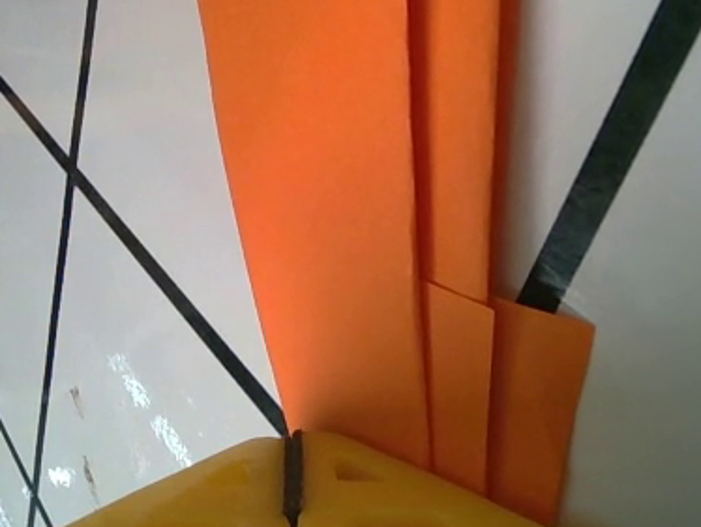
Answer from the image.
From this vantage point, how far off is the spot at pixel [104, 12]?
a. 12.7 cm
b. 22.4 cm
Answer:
a.
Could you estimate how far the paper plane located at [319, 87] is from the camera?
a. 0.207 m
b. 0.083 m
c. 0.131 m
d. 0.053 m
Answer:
b.
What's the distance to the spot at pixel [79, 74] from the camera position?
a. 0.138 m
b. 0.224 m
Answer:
a.
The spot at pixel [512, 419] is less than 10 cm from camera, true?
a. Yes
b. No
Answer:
a.
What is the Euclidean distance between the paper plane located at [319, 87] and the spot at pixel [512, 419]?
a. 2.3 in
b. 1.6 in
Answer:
b.
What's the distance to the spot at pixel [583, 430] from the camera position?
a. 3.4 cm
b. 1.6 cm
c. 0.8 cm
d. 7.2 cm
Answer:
d.
